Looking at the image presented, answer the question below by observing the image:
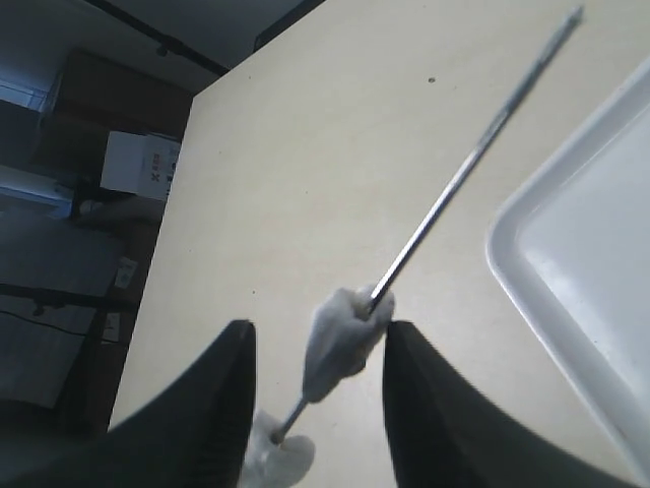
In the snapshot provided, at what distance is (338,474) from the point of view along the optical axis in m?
0.385

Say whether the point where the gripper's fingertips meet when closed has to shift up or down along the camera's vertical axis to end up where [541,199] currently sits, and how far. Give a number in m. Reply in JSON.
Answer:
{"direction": "up", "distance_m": 0.046}

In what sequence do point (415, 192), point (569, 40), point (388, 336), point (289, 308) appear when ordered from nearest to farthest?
point (388, 336) < point (569, 40) < point (415, 192) < point (289, 308)

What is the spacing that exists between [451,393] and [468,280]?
0.264m

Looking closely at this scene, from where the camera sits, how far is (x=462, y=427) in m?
0.075

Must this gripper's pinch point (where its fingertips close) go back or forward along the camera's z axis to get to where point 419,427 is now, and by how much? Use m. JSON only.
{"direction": "back", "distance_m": 0.033}

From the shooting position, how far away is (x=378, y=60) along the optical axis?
0.500 metres

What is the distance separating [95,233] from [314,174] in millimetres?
1686

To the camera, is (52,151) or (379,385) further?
(52,151)

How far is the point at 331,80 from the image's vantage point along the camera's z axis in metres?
0.563

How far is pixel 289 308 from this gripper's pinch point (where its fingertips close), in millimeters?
388

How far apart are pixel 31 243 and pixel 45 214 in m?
0.261

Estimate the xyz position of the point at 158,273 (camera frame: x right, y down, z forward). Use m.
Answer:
(-0.287, 0.089, 0.877)

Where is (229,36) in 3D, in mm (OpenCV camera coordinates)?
(-264, -523, 1410)

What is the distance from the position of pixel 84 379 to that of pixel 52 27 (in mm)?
1166

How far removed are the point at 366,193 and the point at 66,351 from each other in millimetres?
1545

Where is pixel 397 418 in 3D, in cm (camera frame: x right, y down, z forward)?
(1.5, 4.0, 10.3)

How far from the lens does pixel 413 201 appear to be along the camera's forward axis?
0.402 metres

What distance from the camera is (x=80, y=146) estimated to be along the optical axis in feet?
6.092

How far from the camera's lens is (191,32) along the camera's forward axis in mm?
1427

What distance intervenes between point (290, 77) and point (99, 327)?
1401 mm

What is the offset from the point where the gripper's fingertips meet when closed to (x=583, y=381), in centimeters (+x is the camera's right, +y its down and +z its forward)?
(13.2, 4.8, 13.5)

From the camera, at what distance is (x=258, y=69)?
0.756 meters

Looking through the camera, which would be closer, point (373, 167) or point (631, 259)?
point (631, 259)

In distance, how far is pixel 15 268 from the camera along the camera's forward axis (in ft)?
5.884

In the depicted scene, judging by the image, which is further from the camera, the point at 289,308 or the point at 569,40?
the point at 289,308

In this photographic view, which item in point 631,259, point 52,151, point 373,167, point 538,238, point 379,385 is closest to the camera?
point 631,259
